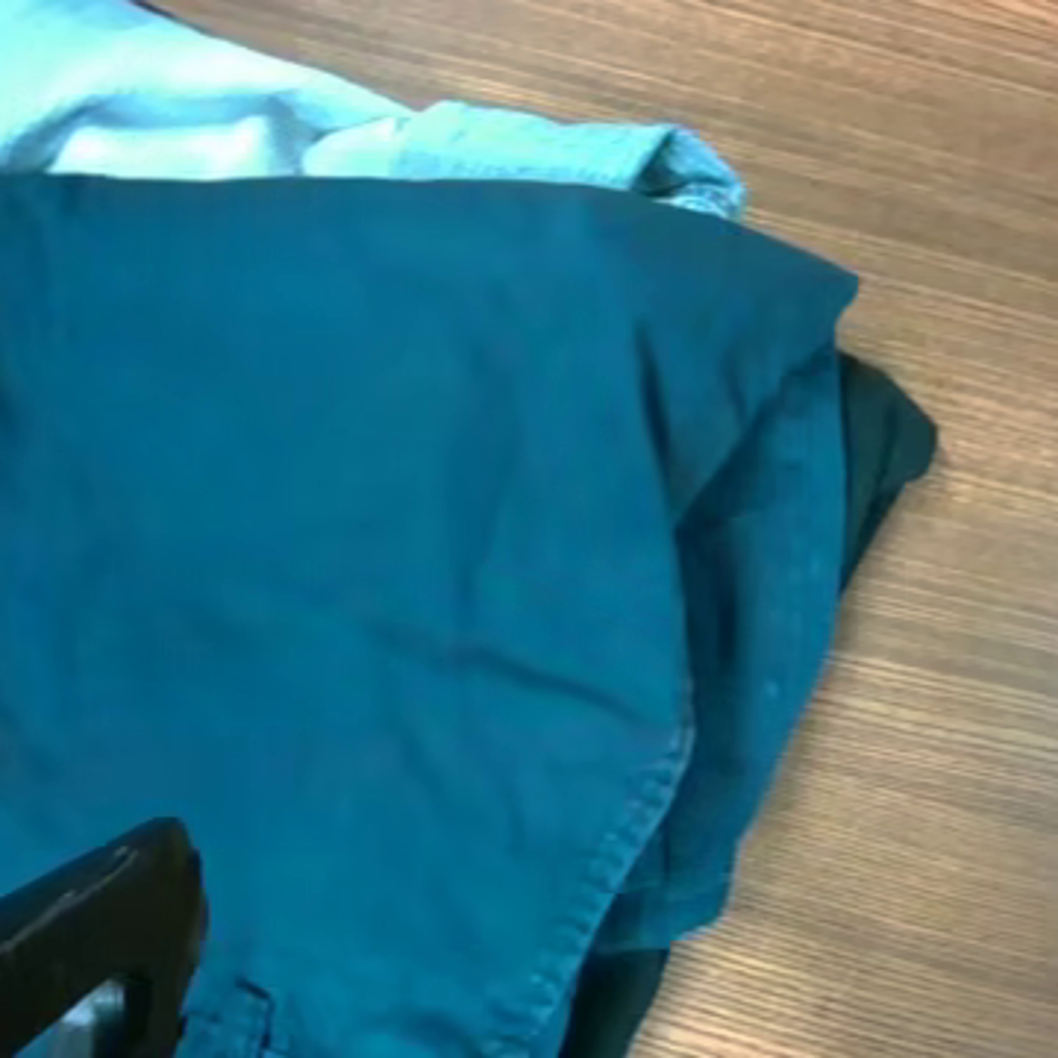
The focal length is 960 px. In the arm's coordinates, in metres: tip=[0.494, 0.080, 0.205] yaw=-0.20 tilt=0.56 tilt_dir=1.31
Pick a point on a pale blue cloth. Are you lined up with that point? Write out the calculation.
Pale blue cloth: at (86, 86)
Spot straight below the gripper: (645, 734)
Error right in the picture: about -0.153 m
Error up in the picture: about 0.169 m
Picture right, in the arm's axes = (cos(yaw), sin(yaw)) = (cos(-0.20), sin(-0.20)) = (0.980, -0.199)
Picture up, in the arm's axes = (-sin(yaw), cos(yaw)) = (0.199, 0.980)
Move = error right * picture right + error up * picture up = -0.153 * (0.980, -0.199) + 0.169 * (0.199, 0.980) = (-0.116, 0.196) m
New position = tip + move = (0.494, 0.080) + (-0.116, 0.196) = (0.378, 0.276) m
Distance to move = sqrt((-0.116)^2 + 0.196^2) = 0.228 m
Lined up (within 0.02 m)? 0.228 >= 0.02, so no
